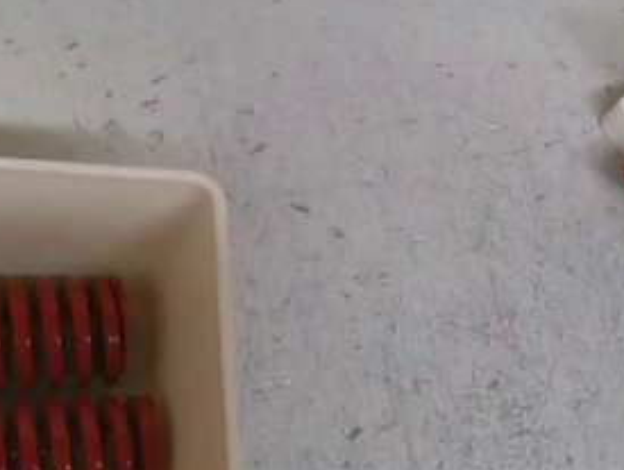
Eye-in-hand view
Given point (312, 171) and point (309, 450), return the one farther from the camera.
point (312, 171)
How far is point (498, 23) to point (309, 450) in centimeters? Just the number.
20.3
Which is closer to where the photo was taken from, point (184, 300) or point (498, 23)?
point (184, 300)
